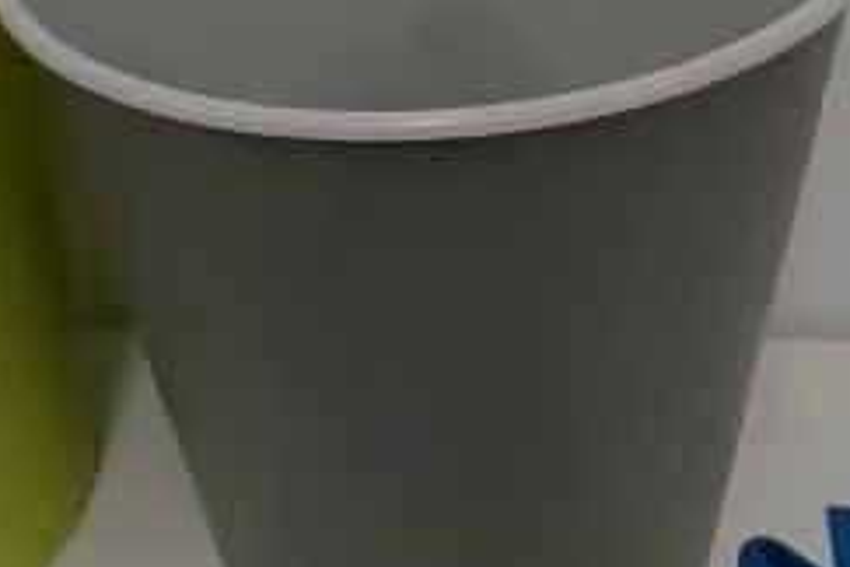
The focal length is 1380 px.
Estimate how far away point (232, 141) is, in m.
0.254
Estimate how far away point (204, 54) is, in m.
0.406
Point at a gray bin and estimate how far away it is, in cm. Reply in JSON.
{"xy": [449, 211], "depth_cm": 25.8}
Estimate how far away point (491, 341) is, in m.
0.286
